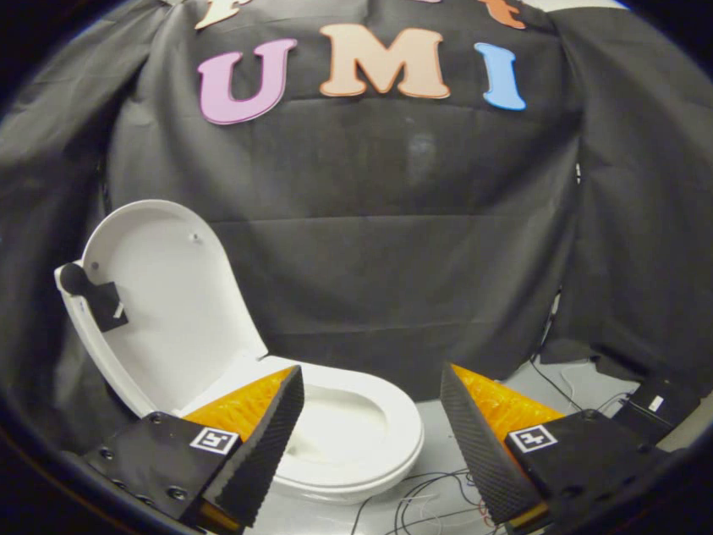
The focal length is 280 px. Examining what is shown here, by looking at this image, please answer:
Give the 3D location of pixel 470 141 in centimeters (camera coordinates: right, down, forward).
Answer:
(31.6, -41.0, 66.1)

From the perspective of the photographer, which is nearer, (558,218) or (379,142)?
(379,142)

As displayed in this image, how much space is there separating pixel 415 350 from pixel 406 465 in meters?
0.563

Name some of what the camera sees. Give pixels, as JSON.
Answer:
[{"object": "seat ring", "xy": [398, 423]}, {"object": "white toilet", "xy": [347, 436]}, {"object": "dark box", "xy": [655, 406]}]

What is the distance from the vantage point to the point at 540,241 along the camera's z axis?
0.775 meters

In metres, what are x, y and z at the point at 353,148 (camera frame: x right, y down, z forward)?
(-0.014, -0.353, 0.660)

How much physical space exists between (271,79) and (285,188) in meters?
0.367

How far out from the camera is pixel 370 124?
0.630 meters

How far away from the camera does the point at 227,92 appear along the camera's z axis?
0.562 m

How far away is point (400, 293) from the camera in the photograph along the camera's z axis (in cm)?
79.7

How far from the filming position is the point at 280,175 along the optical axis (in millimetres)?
678

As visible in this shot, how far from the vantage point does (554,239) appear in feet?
2.592

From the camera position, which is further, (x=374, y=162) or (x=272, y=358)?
(x=374, y=162)

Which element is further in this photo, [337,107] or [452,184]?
[452,184]

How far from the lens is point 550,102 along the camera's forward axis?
2.034ft

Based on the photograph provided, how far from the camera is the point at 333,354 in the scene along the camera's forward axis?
0.834m

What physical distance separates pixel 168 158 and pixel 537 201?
1165mm

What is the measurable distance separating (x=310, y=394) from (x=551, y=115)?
1.180 meters
